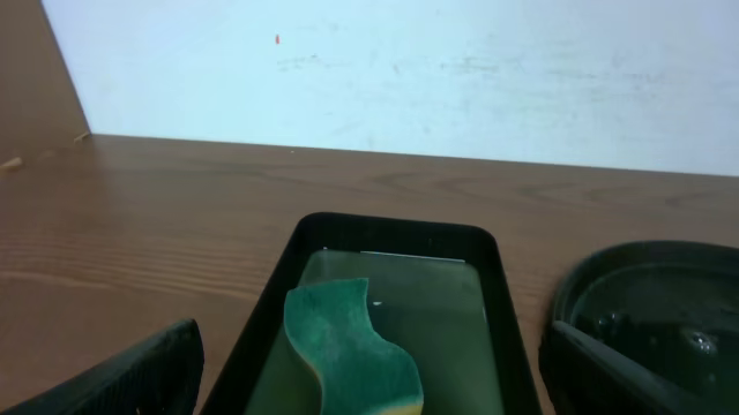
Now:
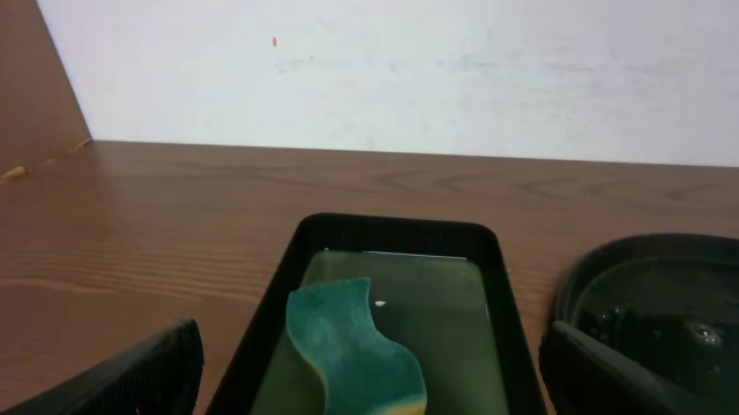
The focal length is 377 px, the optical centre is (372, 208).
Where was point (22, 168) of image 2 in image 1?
[19, 160]
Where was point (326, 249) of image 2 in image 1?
[324, 248]
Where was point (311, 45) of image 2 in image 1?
[314, 44]
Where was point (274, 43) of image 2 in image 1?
[276, 40]
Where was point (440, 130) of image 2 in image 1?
[441, 133]
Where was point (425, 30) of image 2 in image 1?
[428, 32]
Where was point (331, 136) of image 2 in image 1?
[332, 136]
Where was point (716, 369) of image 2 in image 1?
[711, 377]
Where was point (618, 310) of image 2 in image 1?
[614, 316]
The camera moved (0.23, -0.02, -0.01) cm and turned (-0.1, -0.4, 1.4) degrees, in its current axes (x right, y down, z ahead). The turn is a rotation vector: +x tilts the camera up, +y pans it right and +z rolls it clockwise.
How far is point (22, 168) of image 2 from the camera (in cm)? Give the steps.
Same point in image 1: (19, 160)
Lens distortion: small
With the camera's turn undone = (19, 160) rotated by (0.1, 0.4, -1.4) degrees = (23, 168)
Shift in x = 23 - 22 = 1 px, too small to triangulate
Depth by eye ≈ 53.7 cm
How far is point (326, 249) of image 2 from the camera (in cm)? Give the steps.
Same point in image 1: (324, 248)
Lens distortion: small
With the camera's turn undone = (324, 248) rotated by (0.1, 0.4, -1.4) degrees = (328, 248)
Shift in x = 328 - 326 = 2 px, too small to triangulate
Depth by eye ≈ 38.8 cm
